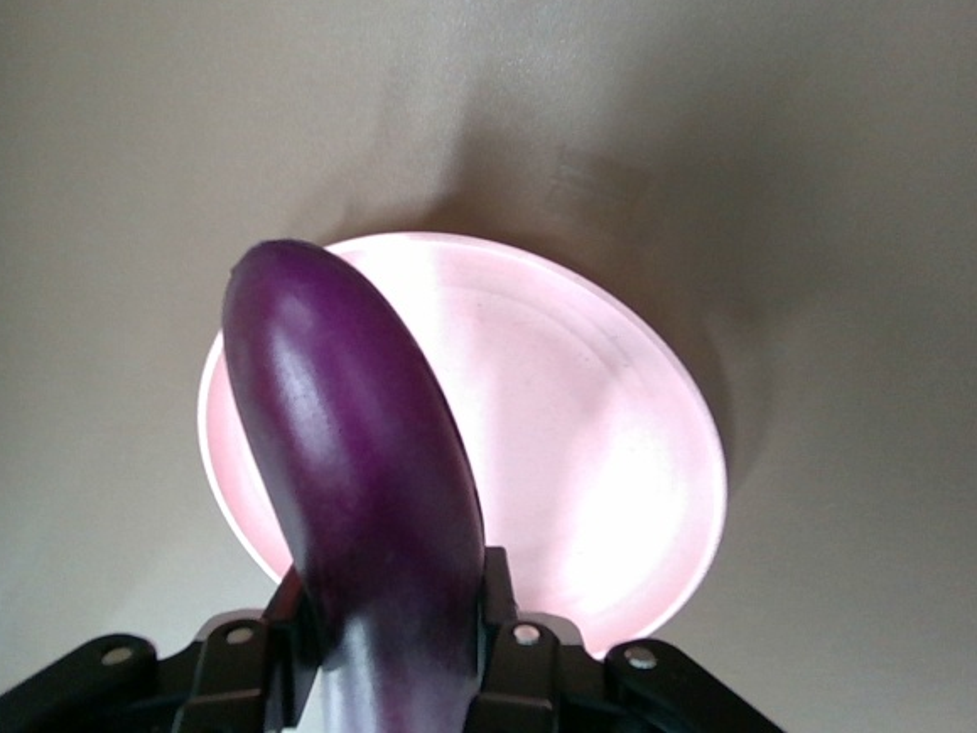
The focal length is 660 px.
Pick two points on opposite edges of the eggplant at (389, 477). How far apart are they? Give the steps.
Physical size ~ 3.7 cm
Edge pixels: (275, 510), (467, 456)
Apparent size = sqrt((467 - 275)**2 + (510 - 456)**2) = 199 px
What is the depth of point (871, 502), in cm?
23.6
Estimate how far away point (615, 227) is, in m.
0.213
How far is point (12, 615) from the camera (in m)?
0.390
